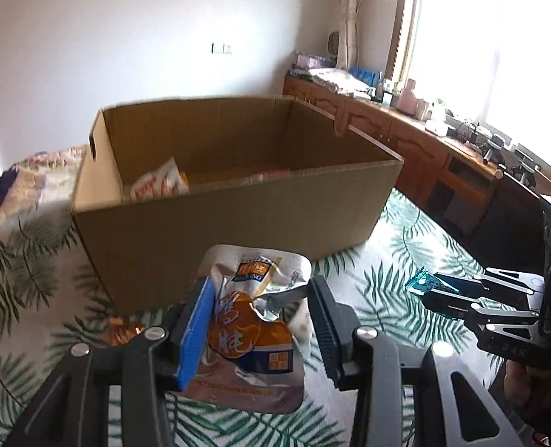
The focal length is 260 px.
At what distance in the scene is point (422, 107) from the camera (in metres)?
1.347

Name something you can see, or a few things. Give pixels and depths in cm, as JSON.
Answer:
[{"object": "silver pouch", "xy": [253, 329], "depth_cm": 10.4}, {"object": "cardboard box", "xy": [223, 206], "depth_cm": 16.9}]

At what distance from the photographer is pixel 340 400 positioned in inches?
6.79

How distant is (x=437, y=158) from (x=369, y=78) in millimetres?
916

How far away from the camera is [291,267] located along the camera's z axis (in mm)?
131

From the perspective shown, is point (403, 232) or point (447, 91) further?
point (447, 91)

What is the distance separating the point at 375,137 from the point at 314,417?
61.00 inches

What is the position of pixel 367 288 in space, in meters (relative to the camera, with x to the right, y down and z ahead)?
(0.102, 0.073, 0.272)

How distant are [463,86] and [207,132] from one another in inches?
69.68

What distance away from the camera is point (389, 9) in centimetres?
131.1

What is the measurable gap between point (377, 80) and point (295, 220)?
1.883m

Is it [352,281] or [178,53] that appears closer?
[352,281]

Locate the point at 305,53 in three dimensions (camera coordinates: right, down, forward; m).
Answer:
(0.279, -1.501, 1.954)

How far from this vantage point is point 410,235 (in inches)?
14.25

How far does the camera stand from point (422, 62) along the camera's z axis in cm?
141.5

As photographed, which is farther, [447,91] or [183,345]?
[447,91]

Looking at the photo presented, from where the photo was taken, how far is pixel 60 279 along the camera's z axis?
20.2 centimetres

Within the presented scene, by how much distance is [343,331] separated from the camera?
0.265ft
